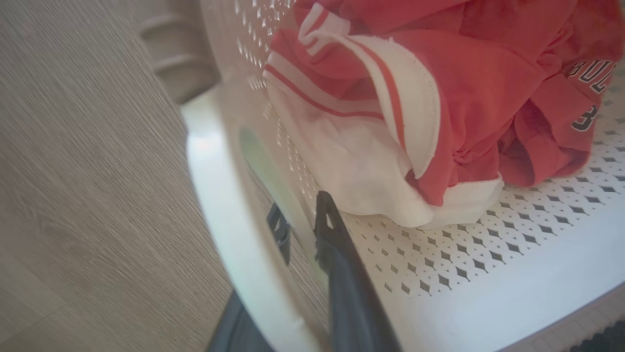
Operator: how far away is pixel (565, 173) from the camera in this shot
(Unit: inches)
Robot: The camera is 6.3 in from pixel (565, 173).
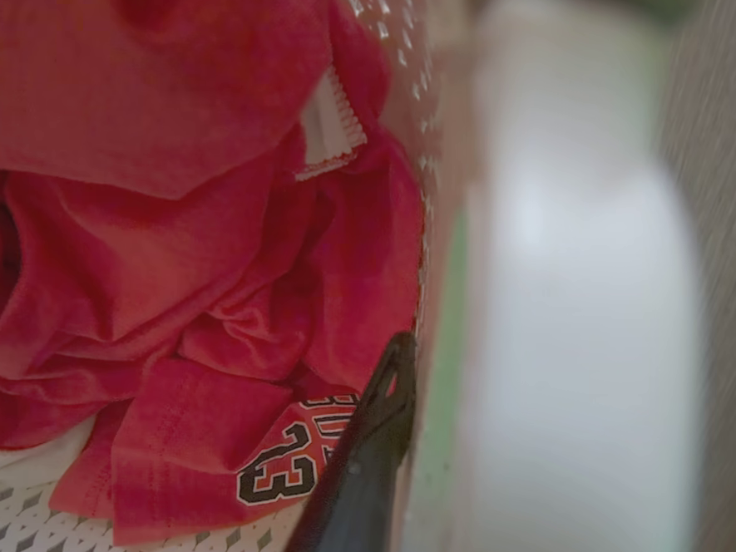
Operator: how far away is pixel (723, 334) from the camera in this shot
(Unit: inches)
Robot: The camera is 6.5 in from pixel (723, 334).
